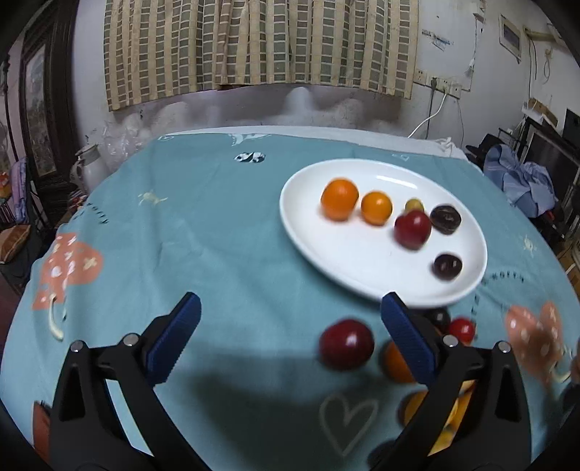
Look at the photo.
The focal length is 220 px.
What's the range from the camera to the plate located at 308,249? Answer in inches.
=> 7.0 inches.
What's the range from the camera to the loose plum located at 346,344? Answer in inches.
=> 4.9 inches.
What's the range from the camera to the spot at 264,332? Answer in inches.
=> 6.2 inches.
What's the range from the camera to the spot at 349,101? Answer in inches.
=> 35.2 inches.
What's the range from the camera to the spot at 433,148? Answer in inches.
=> 19.6 inches.
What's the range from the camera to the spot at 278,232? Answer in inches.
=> 9.5 inches.
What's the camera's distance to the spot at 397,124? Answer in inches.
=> 37.2 inches.
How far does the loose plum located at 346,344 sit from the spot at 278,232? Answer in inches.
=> 5.7 inches.
